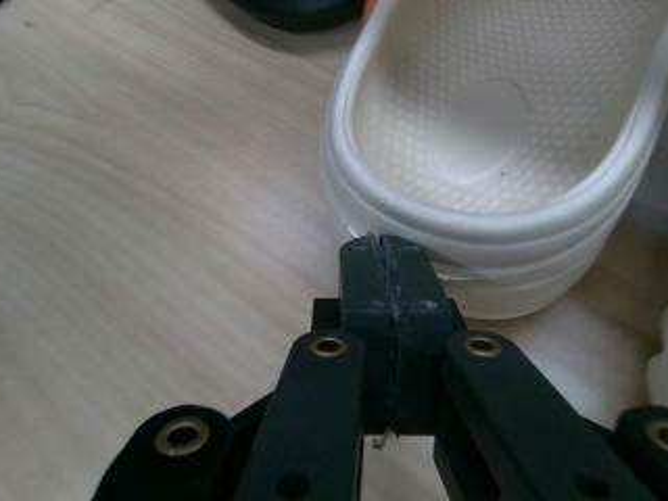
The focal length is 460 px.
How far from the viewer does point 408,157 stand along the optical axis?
0.13m

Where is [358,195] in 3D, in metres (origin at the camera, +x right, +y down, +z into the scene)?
(0.005, -0.013, 0.103)

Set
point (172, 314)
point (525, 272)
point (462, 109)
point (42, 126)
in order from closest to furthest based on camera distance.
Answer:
point (525, 272), point (462, 109), point (172, 314), point (42, 126)

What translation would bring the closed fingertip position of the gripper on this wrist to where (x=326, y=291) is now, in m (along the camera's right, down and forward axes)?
(-0.013, 0.008, 0.048)

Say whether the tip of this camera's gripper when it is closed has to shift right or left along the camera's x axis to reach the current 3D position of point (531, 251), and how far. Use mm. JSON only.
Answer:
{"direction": "right", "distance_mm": 29}

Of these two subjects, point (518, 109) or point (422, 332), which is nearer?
point (422, 332)

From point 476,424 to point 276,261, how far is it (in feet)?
0.39

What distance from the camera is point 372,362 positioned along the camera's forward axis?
0.256 feet

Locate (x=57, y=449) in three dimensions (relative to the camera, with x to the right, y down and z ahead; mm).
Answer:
(-93, 67, 153)

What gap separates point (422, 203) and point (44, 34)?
287 millimetres

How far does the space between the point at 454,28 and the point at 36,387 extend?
192 millimetres

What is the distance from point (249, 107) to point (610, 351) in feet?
0.57

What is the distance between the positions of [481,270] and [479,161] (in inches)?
1.77

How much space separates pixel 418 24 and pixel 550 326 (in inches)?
4.14

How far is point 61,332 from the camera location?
17.4 cm

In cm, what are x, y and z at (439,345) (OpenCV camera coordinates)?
(1.8, 1.6, 7.7)

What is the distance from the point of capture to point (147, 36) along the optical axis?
0.25 metres

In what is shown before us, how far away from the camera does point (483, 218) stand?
91mm

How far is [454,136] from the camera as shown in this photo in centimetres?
13.5

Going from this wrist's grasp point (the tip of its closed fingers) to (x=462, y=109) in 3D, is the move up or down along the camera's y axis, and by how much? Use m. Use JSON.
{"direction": "up", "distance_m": 0.050}

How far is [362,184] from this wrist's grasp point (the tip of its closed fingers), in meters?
0.03

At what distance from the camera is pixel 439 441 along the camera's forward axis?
0.08 meters

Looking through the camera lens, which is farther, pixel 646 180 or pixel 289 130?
pixel 289 130

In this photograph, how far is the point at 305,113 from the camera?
0.661 ft

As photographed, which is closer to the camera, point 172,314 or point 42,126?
point 172,314

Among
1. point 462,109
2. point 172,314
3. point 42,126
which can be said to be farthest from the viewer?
point 42,126

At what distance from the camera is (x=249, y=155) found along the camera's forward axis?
19.7 cm
